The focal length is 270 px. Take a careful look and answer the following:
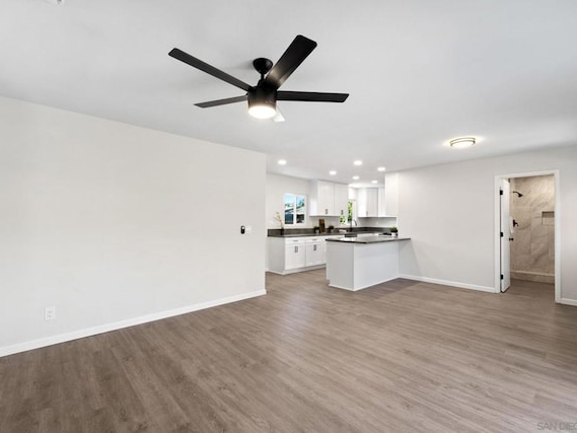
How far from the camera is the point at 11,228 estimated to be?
2648mm

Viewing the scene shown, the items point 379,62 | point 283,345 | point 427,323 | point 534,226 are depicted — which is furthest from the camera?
point 534,226

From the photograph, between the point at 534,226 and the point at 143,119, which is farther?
the point at 534,226

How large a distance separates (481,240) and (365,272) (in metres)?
2.18

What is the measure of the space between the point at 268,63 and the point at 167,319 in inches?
127

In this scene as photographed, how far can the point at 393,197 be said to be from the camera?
6.25 meters

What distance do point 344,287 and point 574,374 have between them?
124 inches

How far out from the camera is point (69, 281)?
9.63 feet

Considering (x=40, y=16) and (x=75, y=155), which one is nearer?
(x=40, y=16)

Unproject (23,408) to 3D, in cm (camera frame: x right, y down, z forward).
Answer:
(-184, 133, 188)

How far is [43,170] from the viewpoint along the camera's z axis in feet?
9.23

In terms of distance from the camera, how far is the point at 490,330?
3.18 meters

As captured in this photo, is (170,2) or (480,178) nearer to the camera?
(170,2)

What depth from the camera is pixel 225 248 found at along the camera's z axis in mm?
4224

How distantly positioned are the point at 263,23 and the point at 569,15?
1.75 m

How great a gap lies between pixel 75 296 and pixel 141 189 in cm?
139

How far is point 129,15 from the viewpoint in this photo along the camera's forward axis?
158 centimetres

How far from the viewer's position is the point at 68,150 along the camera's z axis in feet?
9.69

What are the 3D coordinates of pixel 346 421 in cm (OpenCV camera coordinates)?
(37, 132, 174)

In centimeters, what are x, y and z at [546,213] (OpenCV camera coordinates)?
(570, -7, 595)

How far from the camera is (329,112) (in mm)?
2904

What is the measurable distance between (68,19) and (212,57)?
0.84 meters

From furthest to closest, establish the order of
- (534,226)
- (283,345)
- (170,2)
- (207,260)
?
(534,226)
(207,260)
(283,345)
(170,2)
